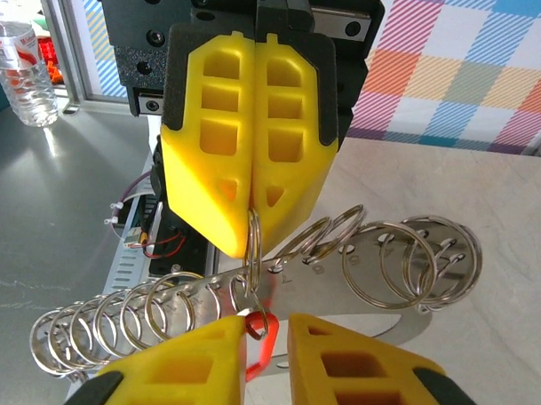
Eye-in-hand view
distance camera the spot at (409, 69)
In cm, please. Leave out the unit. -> 68.2
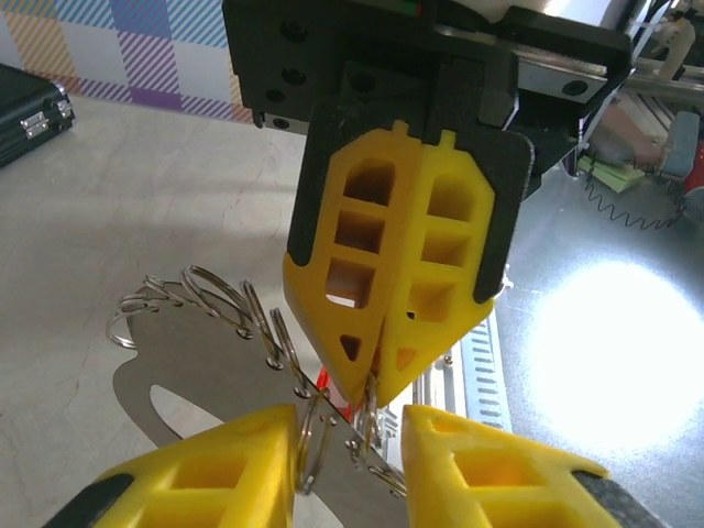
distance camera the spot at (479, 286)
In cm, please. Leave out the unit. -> 10.1
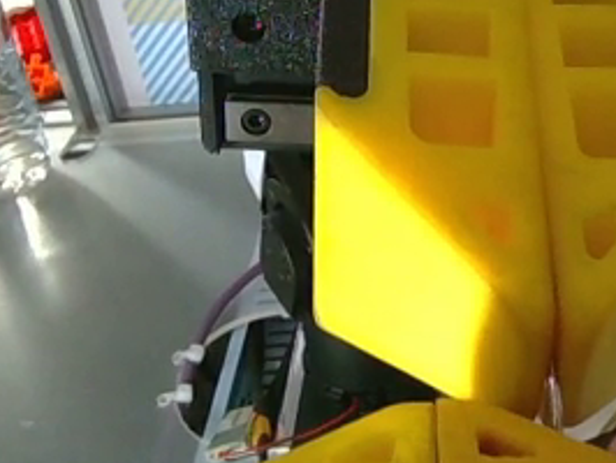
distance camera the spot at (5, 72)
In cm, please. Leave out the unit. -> 65.6
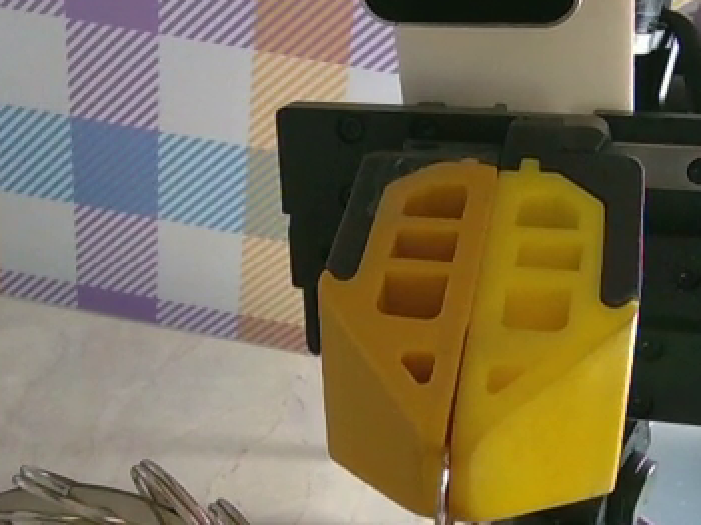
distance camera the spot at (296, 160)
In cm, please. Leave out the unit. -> 17.1
